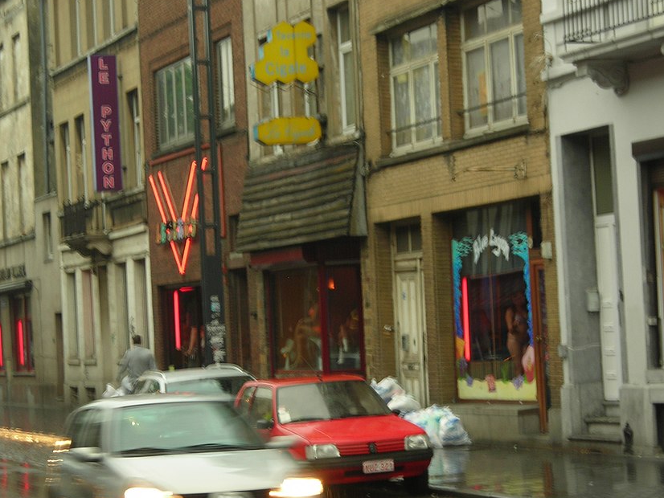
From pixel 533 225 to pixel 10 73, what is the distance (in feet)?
96.8

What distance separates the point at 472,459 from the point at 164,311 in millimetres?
17017

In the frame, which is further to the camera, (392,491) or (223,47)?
(223,47)

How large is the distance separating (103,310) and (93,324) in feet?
2.76

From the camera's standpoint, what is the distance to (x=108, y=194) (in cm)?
3846

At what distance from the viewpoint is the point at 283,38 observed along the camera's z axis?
1019 inches

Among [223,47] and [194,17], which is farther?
[223,47]

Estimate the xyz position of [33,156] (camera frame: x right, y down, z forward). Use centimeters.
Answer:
(-922, -287, 4467)

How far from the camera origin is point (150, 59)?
1375 inches

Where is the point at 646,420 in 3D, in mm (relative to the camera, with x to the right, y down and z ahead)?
(3883, 2117, 18010)

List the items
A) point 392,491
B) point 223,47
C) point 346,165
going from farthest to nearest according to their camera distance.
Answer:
1. point 223,47
2. point 346,165
3. point 392,491

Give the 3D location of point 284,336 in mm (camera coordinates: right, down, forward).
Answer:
(-953, 1768, 29444)

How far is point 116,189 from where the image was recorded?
3665cm

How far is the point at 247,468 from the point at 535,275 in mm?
10931

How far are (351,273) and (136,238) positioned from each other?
1118 centimetres

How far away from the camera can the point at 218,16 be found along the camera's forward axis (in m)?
31.2

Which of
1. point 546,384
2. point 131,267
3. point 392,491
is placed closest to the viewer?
point 392,491

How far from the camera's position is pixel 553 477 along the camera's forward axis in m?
16.6

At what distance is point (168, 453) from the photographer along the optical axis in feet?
37.3

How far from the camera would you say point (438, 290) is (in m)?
23.3

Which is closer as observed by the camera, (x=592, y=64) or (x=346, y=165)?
(x=592, y=64)

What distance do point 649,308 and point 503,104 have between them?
15.2 ft

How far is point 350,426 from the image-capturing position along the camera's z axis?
16604 millimetres
